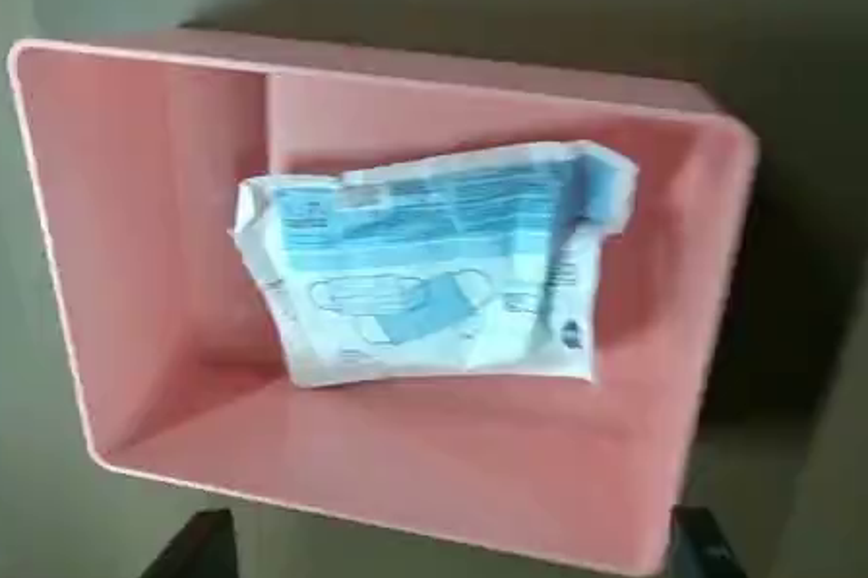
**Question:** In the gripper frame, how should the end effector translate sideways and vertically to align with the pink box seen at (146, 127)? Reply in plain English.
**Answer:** The alignment correction needed for the pink box seen at (146, 127) in gripper coordinates is 7.5 inches to the left and 3.7 inches up.

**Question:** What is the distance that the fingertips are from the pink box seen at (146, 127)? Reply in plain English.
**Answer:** Right now, the pink box seen at (146, 127) is 13.6 inches from the gripper tips.

